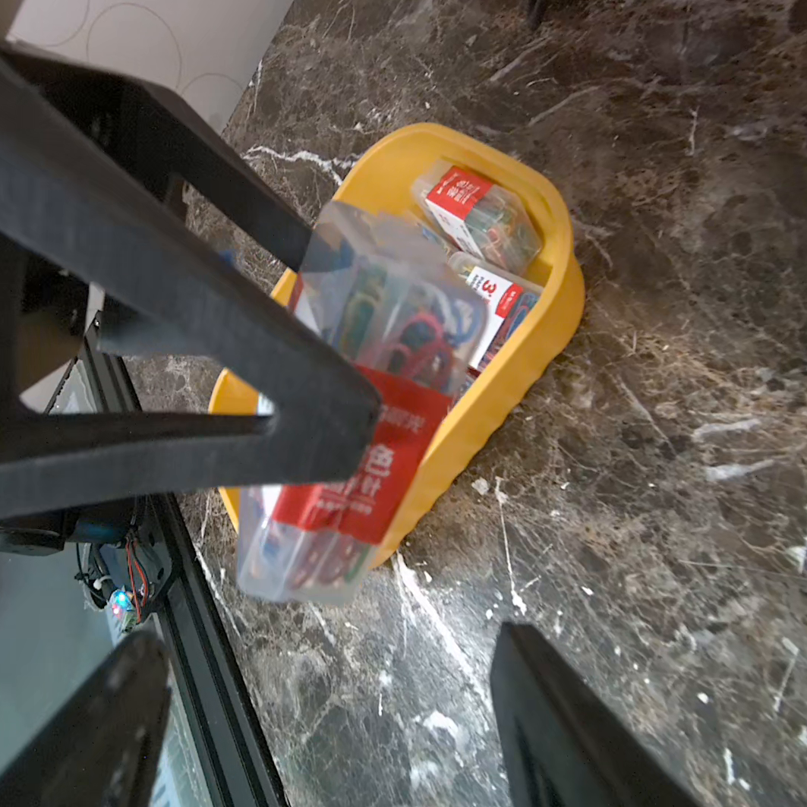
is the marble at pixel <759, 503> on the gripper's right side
yes
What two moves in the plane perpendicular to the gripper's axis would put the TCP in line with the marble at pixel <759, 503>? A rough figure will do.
right by 17 cm and down by 5 cm
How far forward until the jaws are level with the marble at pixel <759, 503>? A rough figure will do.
about 10 cm
